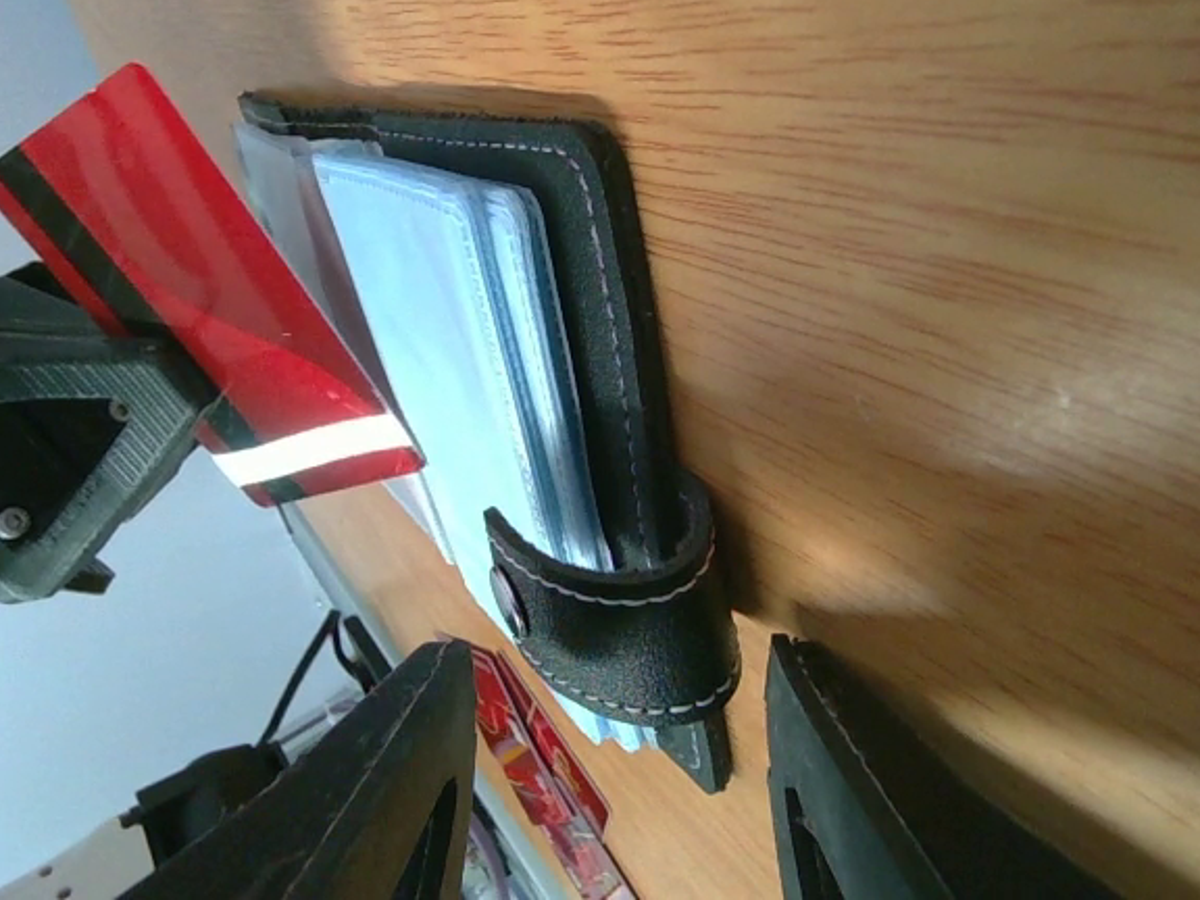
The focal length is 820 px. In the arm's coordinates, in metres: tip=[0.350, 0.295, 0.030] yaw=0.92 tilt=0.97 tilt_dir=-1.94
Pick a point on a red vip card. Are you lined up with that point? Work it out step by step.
Red vip card: at (113, 190)
Going straight down, the gripper lands at: (620, 684)
Error right in the picture: about -0.119 m
Error up in the picture: about 0.024 m
Picture right, in the arm's axes = (cos(yaw), sin(yaw)) = (cos(0.92), sin(0.92)) = (0.606, 0.796)
Picture up, in the arm's axes = (-sin(yaw), cos(yaw)) = (-0.796, 0.606)
Move = error right * picture right + error up * picture up = -0.119 * (0.606, 0.796) + 0.024 * (-0.796, 0.606) = (-0.091, -0.080) m
New position = tip + move = (0.350, 0.295) + (-0.091, -0.080) = (0.259, 0.215) m
Length of the move = sqrt((-0.091)^2 + (-0.080)^2) = 0.121 m
Lined up (within 0.02 m)? 0.121 >= 0.02, so no
